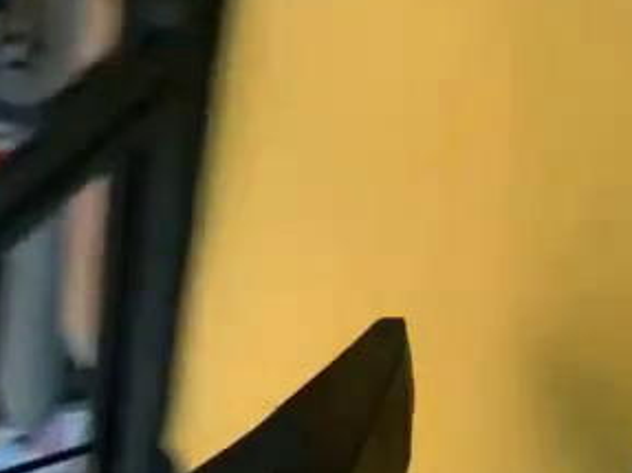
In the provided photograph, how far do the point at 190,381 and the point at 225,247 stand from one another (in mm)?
74

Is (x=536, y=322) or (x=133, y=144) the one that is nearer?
(x=536, y=322)

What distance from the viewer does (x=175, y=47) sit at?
10.81 inches

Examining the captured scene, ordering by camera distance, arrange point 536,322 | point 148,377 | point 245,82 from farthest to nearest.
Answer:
point 148,377 > point 245,82 > point 536,322

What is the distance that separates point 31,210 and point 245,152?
85 millimetres

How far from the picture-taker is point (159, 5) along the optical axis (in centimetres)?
27.2

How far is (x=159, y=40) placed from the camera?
276 millimetres

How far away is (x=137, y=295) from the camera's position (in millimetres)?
327

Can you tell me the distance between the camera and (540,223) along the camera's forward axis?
11.3 centimetres

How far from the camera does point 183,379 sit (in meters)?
0.322

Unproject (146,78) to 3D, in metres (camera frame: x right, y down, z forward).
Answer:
(-0.061, -0.058, 0.277)

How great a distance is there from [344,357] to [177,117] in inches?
8.29

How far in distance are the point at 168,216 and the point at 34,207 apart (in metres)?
0.049

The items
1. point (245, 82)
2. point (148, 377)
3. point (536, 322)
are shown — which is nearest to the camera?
point (536, 322)

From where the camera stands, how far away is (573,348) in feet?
0.335

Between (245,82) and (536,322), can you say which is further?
(245,82)

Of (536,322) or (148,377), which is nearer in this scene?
(536,322)

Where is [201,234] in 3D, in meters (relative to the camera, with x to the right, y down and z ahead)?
(-0.043, -0.001, 0.293)

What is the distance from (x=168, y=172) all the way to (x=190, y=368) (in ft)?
0.271

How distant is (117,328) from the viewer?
342 millimetres

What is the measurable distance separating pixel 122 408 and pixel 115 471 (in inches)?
1.48

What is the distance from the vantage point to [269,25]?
0.229 meters

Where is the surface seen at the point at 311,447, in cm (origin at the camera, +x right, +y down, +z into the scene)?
(0.0, 1.9, 6.7)
